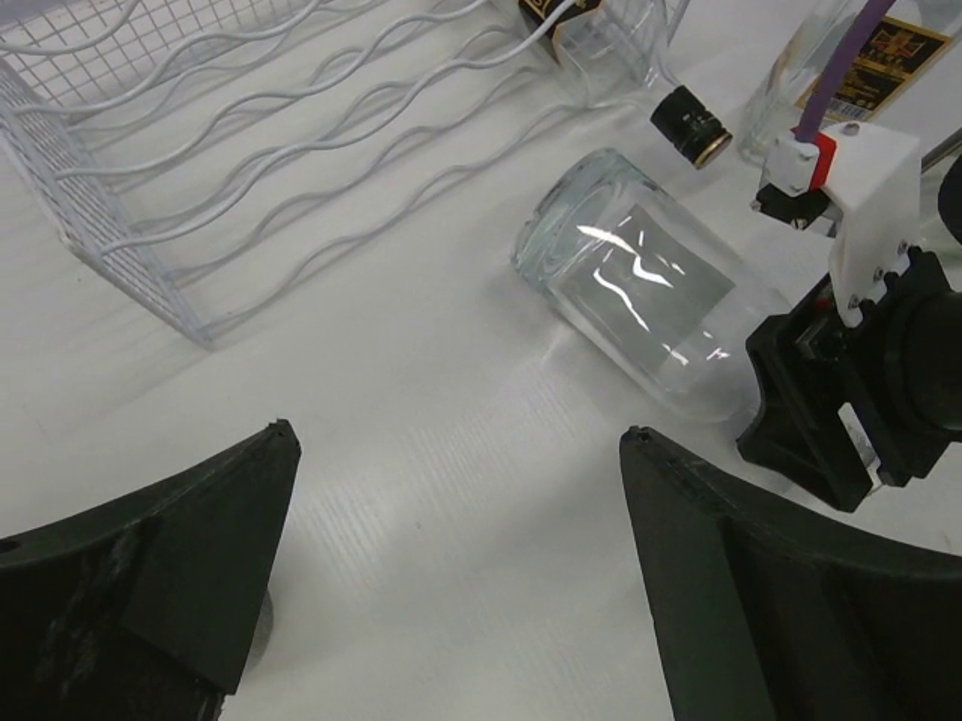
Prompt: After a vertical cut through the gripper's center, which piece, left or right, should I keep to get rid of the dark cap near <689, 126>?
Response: left

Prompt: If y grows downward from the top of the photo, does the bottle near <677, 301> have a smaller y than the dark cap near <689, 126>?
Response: no

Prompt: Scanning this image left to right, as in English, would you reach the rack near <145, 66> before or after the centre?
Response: before

